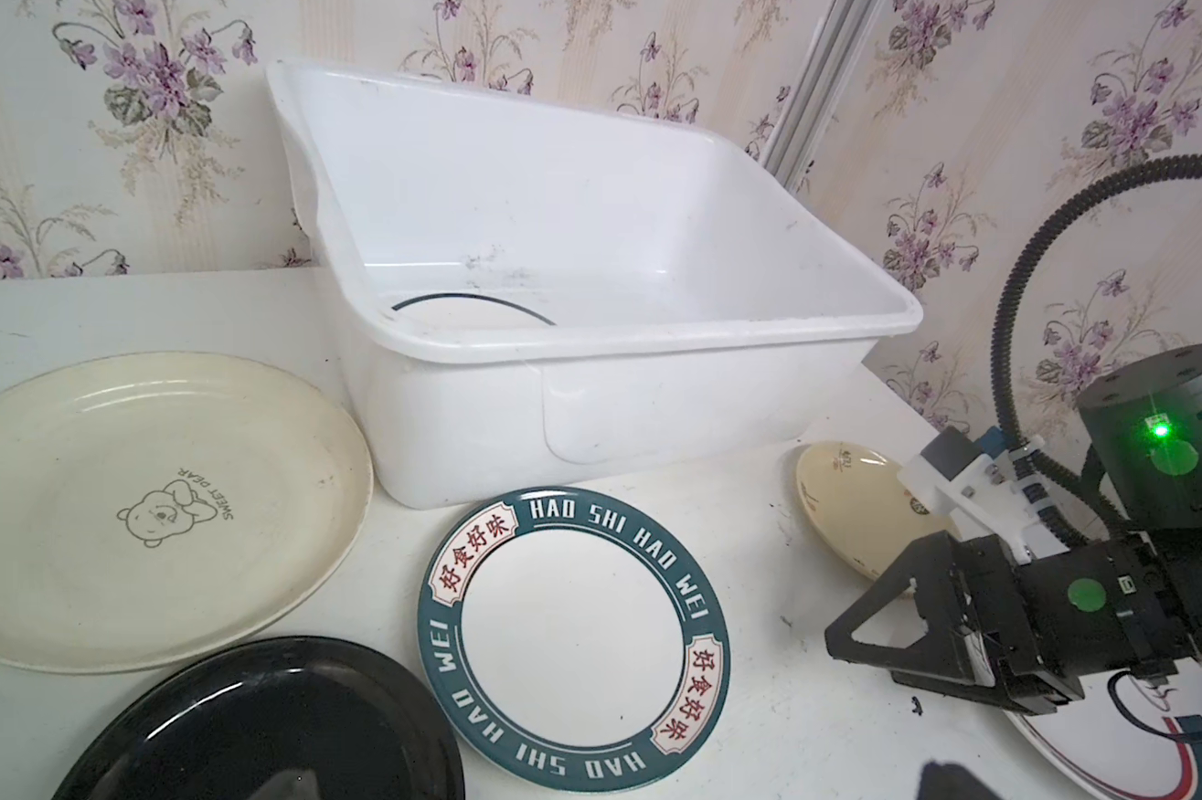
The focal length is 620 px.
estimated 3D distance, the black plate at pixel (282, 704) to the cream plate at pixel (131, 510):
140 millimetres
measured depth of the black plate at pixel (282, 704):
278 millimetres
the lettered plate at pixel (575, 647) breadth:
178 millimetres
